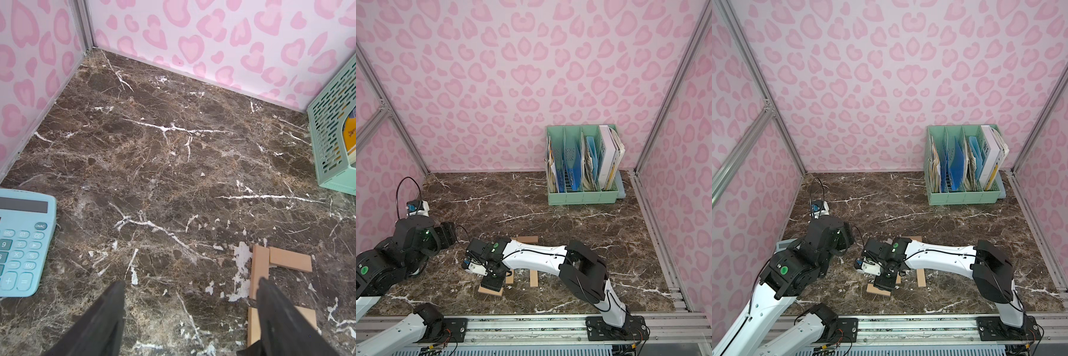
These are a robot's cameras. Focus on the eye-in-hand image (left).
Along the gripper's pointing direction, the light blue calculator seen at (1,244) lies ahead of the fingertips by 16.3 centimeters.
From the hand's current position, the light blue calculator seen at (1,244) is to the left.
